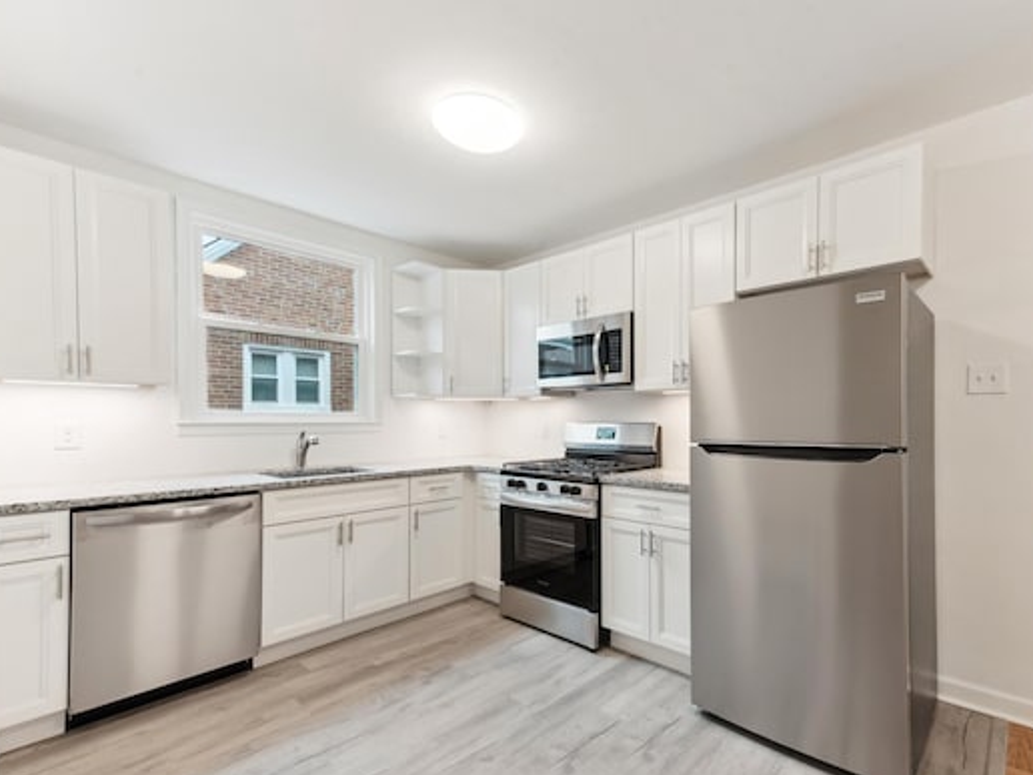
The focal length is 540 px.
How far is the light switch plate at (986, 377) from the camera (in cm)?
229.1
